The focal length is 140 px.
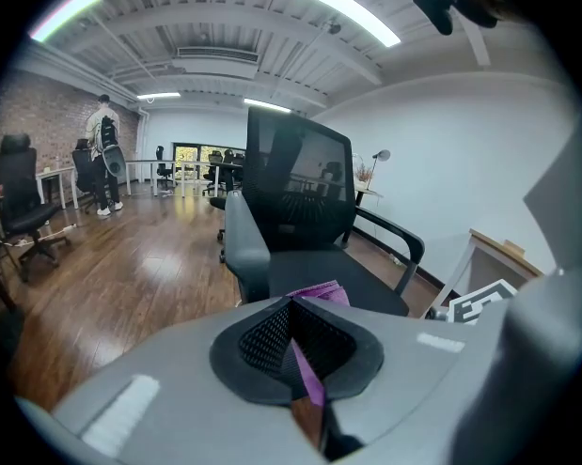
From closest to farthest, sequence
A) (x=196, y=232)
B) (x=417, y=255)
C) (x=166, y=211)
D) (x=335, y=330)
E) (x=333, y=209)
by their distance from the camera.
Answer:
(x=335, y=330) → (x=417, y=255) → (x=333, y=209) → (x=196, y=232) → (x=166, y=211)

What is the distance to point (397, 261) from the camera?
1.59 m

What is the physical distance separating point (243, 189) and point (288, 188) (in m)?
0.15

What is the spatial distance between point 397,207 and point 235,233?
2.25m

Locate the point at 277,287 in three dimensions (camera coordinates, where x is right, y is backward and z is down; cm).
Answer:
(-3.5, -36.4, 14.8)

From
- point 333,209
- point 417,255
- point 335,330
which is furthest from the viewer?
point 333,209

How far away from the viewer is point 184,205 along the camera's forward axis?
208.7 centimetres

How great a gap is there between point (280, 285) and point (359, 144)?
114.91 inches

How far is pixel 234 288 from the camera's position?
0.85 meters

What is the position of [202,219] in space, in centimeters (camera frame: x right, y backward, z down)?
(-118.7, -172.0, -17.4)

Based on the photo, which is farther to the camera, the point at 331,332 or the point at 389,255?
the point at 389,255

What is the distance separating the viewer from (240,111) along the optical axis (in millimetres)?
3221

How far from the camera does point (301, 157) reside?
0.49m

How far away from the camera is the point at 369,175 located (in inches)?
53.22

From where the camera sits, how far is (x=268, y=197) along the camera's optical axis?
444mm

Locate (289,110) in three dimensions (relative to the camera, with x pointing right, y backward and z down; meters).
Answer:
(-0.035, -3.003, -3.181)

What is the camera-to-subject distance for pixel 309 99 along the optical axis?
2.63 metres

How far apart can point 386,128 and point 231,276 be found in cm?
288.8

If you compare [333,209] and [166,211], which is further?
[166,211]

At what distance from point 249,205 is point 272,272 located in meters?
0.21

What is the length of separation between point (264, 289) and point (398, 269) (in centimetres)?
193.2

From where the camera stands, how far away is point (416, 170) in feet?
4.71

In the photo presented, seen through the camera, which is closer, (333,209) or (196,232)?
(333,209)
